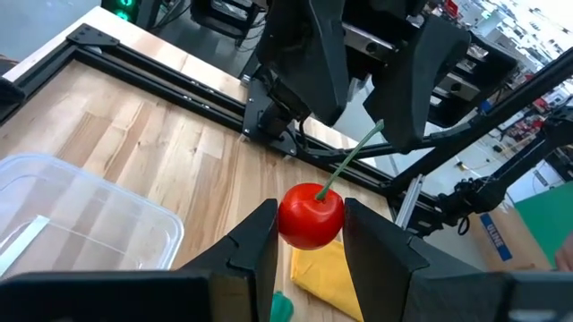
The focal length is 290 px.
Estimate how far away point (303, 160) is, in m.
0.66
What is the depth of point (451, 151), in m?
0.63
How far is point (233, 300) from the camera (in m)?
0.05
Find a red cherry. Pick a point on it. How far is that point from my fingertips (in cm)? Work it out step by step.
Where the fingertips would meet: at (315, 214), depth ≈ 11.0 cm
Red cherry: at (311, 217), depth ≈ 9.6 cm
Forward = object depth − fingertip depth = 9.6 − 11.0 = -1.4 cm
Right of the fingertips ≈ -0.3 cm
Down from the fingertips ≈ -0.1 cm
Distance = √(forward² + right² + down²) = √((-1.4)² + (-0.3)² + (-0.1)²) = 1.4 cm
